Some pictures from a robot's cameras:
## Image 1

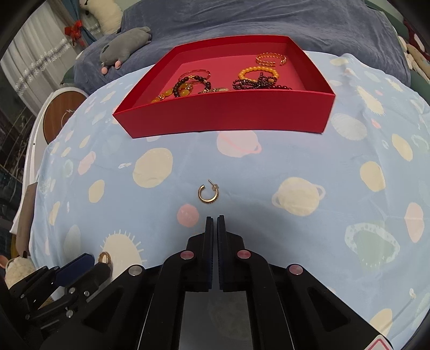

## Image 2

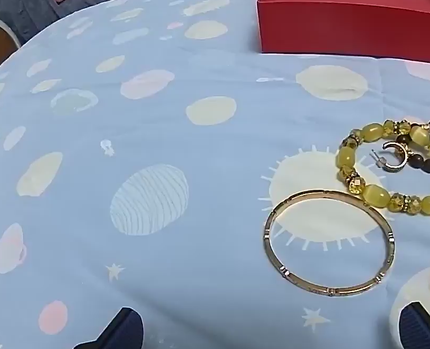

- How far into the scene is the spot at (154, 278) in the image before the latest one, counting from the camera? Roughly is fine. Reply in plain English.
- The spot at (154, 278) in the image before the latest one sits about 65 mm away.
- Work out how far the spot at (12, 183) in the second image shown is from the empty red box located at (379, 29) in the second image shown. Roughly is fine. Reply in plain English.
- About 318 mm, straight-line.
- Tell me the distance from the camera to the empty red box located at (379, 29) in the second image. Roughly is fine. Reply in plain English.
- 224 mm, roughly.
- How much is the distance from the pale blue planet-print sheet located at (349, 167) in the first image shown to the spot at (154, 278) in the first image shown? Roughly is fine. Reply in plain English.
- Estimated: 176 mm.
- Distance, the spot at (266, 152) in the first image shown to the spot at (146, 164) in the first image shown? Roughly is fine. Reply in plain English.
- Around 127 mm.
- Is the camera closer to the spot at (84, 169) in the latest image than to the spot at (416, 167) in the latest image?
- No
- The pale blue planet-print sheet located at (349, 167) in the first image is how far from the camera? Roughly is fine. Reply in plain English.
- It's about 121 mm away.
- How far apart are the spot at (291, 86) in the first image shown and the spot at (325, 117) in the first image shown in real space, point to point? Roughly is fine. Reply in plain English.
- About 98 mm apart.
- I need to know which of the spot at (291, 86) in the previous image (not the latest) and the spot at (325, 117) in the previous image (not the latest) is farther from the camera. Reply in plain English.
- The spot at (291, 86) in the previous image (not the latest), by depth.
